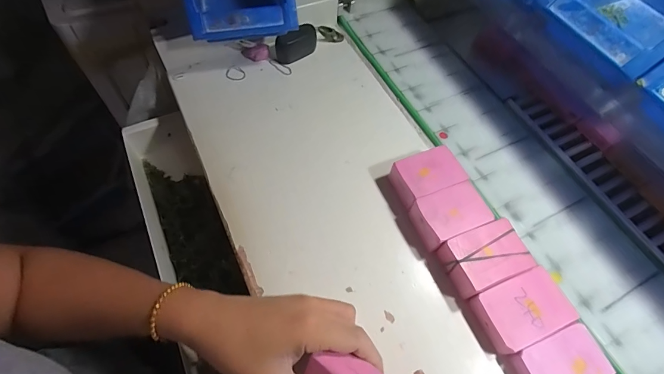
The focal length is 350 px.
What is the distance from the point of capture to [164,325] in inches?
10.10

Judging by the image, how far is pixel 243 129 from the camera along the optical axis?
0.43 metres

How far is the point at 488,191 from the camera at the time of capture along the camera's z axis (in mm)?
387

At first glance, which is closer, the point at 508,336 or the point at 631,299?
the point at 508,336

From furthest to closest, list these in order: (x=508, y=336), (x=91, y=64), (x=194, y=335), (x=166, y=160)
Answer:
1. (x=91, y=64)
2. (x=166, y=160)
3. (x=508, y=336)
4. (x=194, y=335)

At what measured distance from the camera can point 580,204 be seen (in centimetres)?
38.4

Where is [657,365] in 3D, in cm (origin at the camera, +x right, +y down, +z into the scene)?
(29.0, 15.9, 30.7)

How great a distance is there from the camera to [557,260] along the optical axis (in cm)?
35.3

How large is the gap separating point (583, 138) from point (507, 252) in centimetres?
23.0

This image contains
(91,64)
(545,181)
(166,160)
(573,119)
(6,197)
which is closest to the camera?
(545,181)

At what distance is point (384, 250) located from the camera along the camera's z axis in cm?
35.6

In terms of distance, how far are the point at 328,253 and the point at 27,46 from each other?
108.1cm

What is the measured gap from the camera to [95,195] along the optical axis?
1085 millimetres

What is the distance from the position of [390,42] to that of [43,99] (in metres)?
1.10

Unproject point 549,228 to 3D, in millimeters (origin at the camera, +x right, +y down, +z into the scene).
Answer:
(234, 44, 370)

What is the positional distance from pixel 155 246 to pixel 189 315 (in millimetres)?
196

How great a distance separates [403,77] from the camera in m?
0.47

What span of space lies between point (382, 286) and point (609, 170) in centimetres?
32.1

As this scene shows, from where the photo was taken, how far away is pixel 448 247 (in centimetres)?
32.9

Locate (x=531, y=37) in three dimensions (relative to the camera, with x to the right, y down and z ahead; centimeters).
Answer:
(21.6, -16.2, 37.2)

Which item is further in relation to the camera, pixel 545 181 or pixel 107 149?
pixel 107 149

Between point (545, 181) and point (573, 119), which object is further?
point (573, 119)

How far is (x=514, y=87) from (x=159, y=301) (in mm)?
495
